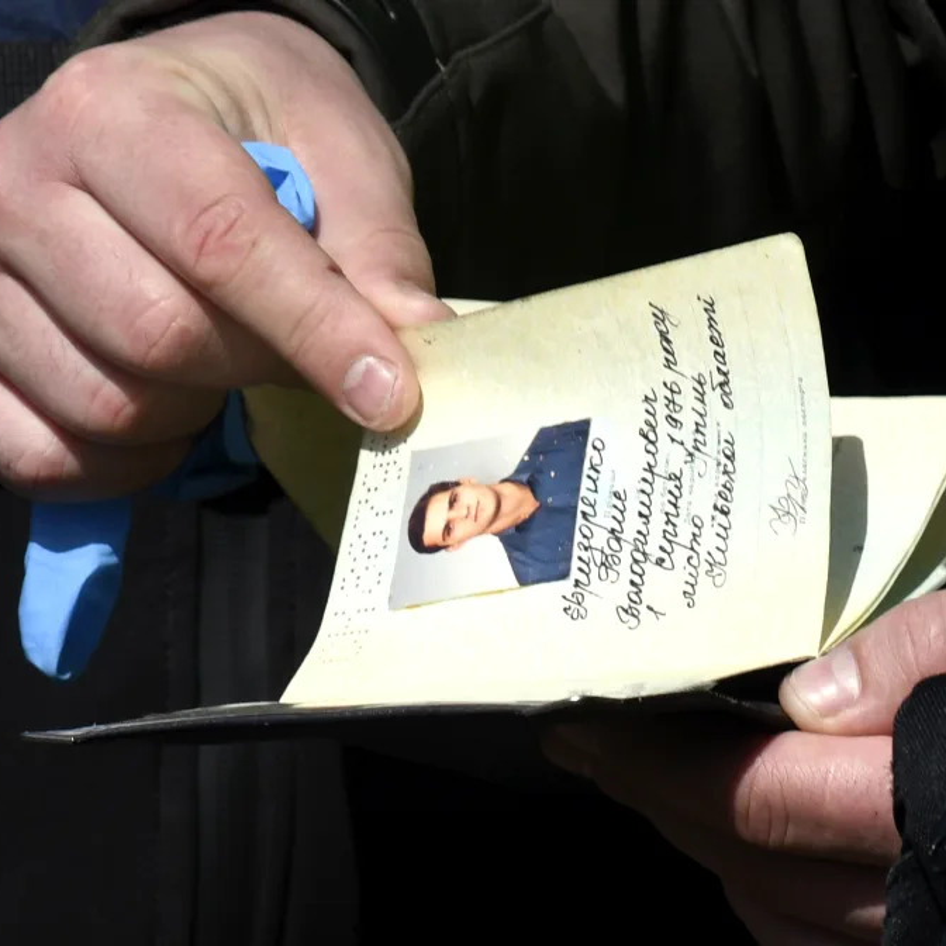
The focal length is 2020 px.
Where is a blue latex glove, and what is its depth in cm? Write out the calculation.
Pixel: (102, 527)
Opposite edges: (38, 666), (308, 185)
Size in the image = √((308 − 38)² + (666 − 185)²) = 552 px
True size ≈ 13.4 cm
Depth = focal length × true size ÷ size in the image = 2020 × 13.4 ÷ 552 = 49.0 cm
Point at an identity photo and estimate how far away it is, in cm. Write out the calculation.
Pixel: (490, 514)
Opposite edges: (389, 589), (589, 442)
Size in the image = √((589 − 389)² + (589 − 442)²) = 248 px
True size ≈ 5.6 cm
Depth = focal length × true size ÷ size in the image = 2020 × 5.6 ÷ 248 = 45.6 cm
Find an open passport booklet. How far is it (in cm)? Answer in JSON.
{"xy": [606, 510], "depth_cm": 44.8}
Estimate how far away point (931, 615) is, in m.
0.422
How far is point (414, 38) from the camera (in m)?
0.535
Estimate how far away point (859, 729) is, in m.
0.421
